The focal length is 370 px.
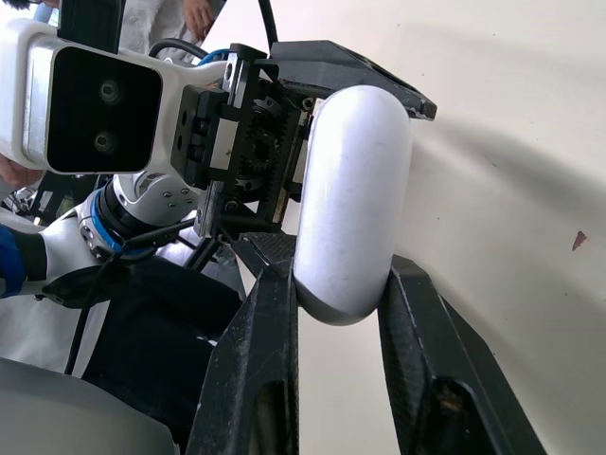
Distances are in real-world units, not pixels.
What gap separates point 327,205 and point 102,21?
111 mm

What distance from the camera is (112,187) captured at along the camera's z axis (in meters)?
0.27

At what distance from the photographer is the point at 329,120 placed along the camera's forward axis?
0.07 metres

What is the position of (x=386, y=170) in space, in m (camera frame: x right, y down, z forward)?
(0.016, -0.012, 0.072)

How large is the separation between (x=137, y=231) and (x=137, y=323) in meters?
0.64

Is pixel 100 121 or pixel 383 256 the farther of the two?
pixel 100 121

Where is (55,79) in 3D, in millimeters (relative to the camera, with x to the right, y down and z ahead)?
(-78, -47, 113)

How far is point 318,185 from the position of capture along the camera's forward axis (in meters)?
0.07

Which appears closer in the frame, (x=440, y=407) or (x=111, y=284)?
(x=440, y=407)

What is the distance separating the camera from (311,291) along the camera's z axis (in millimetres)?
76

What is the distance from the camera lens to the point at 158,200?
263mm

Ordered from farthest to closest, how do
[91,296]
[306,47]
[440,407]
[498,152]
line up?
[91,296] → [498,152] → [306,47] → [440,407]

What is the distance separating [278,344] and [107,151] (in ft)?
0.36

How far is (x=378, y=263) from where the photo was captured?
0.246 feet

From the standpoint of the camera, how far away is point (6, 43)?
11.2 centimetres

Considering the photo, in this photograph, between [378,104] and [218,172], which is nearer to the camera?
[378,104]

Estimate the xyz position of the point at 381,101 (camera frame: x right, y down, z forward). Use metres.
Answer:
(0.015, -0.025, 0.073)

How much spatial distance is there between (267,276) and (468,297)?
0.11 meters

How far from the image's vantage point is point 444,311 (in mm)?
68

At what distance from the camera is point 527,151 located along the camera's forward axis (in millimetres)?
156

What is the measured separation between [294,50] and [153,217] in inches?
7.90

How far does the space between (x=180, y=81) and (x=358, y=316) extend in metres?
0.13

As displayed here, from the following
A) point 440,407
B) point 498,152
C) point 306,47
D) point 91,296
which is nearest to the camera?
point 440,407
